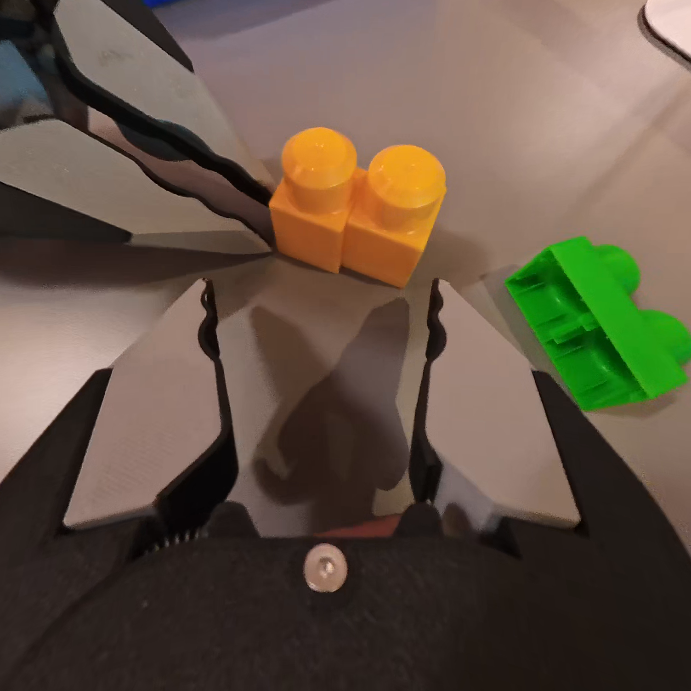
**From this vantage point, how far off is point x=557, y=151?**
Around 20.0 cm.

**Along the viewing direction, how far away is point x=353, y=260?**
Around 16.3 cm.

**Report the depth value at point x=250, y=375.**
Around 16.1 cm.

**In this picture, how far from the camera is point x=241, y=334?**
Around 16.5 cm.

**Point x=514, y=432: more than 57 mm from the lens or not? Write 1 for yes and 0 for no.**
1

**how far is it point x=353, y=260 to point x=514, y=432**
Around 10.7 cm.

